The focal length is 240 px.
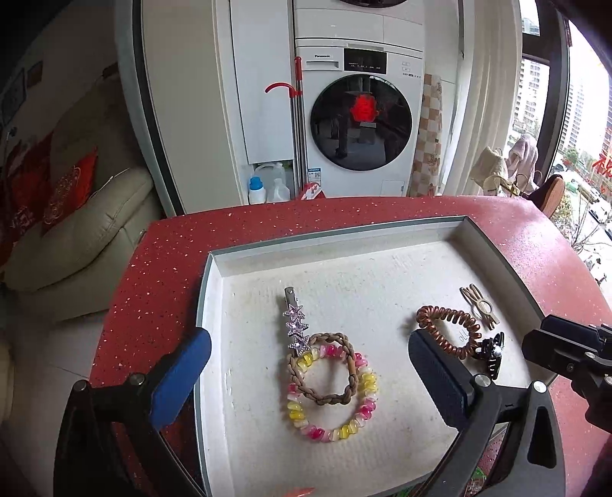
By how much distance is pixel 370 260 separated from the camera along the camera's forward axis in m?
0.24

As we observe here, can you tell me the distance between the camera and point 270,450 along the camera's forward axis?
0.393ft

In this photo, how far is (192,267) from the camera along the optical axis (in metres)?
0.25

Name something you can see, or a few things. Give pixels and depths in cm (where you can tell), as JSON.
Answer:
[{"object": "white front-loading washing machine", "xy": [360, 122], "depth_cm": 94.0}, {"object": "star clip", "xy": [295, 324], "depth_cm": 17.7}, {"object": "cream leather sofa", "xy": [80, 229]}, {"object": "tray", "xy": [217, 343], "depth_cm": 17.7}]

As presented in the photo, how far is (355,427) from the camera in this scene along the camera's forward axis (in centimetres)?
12.6

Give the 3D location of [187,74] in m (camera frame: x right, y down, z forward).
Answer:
(-0.386, -0.596, 0.500)

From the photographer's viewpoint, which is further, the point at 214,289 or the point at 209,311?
the point at 214,289

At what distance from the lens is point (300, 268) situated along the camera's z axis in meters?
0.23

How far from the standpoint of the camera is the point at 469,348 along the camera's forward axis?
146 millimetres

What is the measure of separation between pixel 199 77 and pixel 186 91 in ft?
0.20

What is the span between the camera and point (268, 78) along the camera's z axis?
0.78 meters

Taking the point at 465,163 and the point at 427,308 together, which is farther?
the point at 465,163

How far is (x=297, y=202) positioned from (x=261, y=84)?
0.86 m

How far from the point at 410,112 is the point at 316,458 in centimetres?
126.2

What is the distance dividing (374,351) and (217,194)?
863 mm

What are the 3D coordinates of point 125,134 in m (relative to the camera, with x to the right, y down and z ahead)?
(-0.839, -0.581, 0.719)

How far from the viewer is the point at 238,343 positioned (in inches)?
7.11

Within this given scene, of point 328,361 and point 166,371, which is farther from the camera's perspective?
point 328,361
